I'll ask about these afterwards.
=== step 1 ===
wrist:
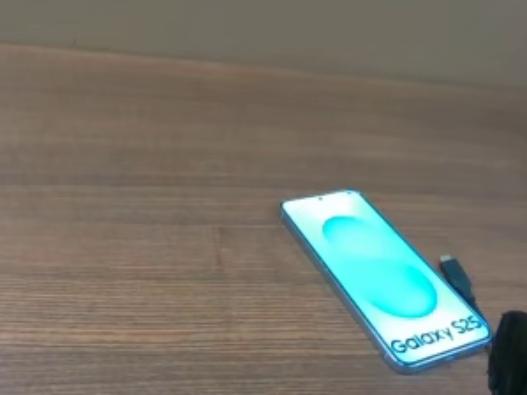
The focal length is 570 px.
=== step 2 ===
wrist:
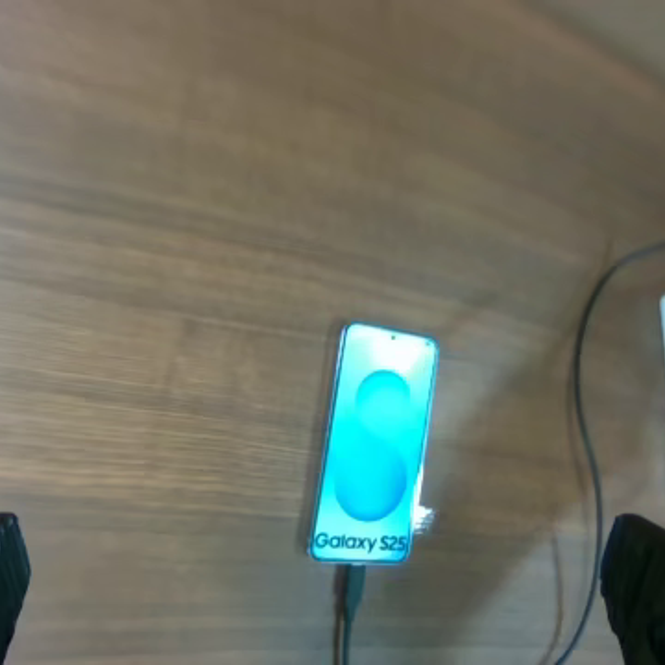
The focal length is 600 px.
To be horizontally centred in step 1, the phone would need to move left.
